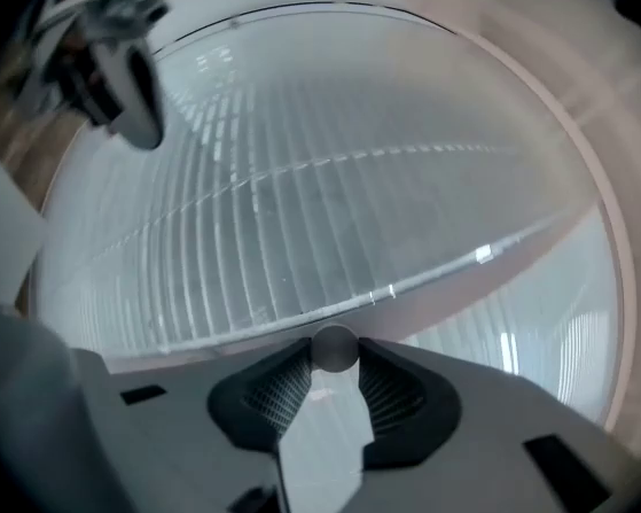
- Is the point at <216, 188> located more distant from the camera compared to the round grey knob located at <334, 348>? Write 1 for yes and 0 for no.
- 1
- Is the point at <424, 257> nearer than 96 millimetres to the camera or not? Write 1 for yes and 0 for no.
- 0
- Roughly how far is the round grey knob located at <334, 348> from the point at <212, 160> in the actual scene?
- Around 260 millimetres, point to point.
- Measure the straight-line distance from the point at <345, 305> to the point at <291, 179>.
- Roughly 145 millimetres in a straight line.
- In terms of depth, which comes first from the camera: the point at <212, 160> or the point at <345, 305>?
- The closer one is the point at <345, 305>.
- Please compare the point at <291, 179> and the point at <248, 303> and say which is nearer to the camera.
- The point at <248, 303> is closer.
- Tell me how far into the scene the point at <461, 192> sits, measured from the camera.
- I'd estimate 174 millimetres.
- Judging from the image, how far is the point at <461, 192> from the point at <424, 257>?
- Best guess: 112 millimetres.
